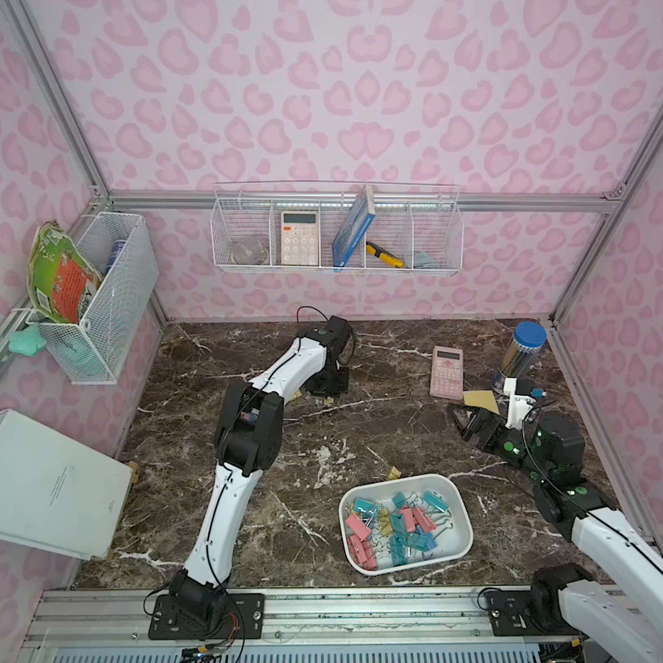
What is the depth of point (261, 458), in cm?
63.0
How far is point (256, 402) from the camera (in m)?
0.667
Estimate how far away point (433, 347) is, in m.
1.149
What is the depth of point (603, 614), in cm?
57.0
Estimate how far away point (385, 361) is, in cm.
113.6
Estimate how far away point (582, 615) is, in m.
0.592
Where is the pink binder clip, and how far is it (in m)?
(361, 547), 0.804 m
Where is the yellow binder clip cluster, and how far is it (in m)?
(385, 522), 0.845 m
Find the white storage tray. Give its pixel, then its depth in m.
(442, 484), 0.852 m
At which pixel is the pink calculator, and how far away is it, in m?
(446, 361), 1.112 m
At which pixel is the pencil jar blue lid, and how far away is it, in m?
(526, 333), 0.923 m
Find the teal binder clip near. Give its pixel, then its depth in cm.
(363, 507), 85.1 cm
